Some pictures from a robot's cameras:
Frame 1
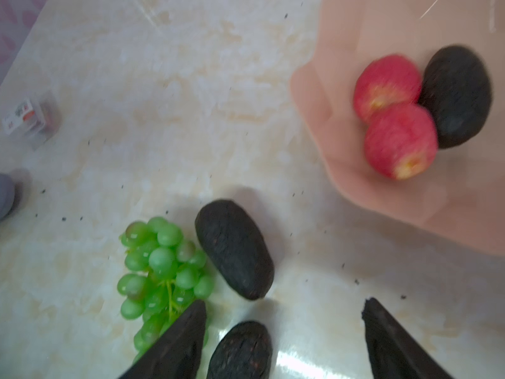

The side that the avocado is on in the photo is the right.
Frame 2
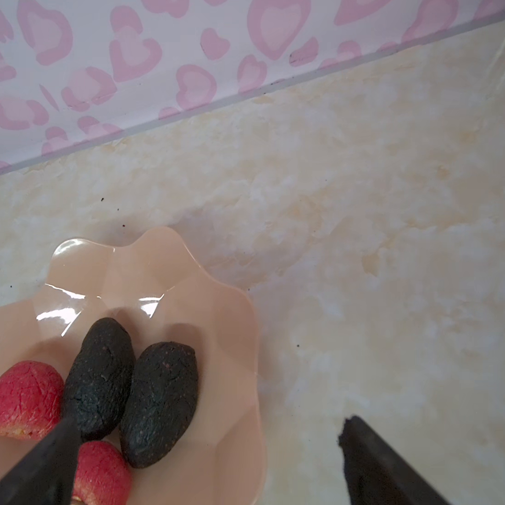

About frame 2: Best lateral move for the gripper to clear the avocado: right.
